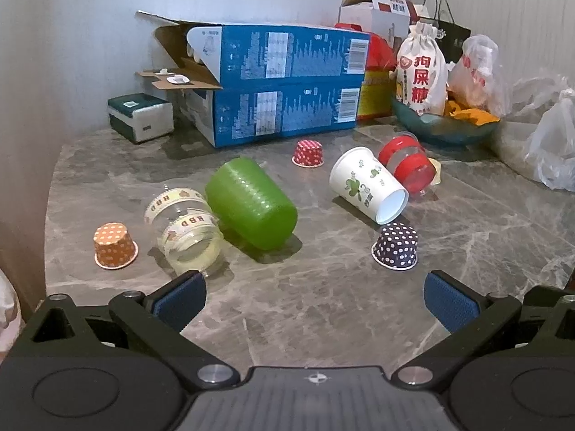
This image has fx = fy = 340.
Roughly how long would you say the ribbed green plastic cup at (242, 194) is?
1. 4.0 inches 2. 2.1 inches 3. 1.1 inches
1
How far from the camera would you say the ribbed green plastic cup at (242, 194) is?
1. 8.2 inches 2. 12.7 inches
2
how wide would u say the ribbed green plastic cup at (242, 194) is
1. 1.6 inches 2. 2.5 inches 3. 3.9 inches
2
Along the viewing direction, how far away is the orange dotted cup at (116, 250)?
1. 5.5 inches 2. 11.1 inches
2
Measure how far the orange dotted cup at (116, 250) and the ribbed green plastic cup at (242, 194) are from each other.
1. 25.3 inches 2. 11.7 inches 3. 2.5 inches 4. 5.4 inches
4
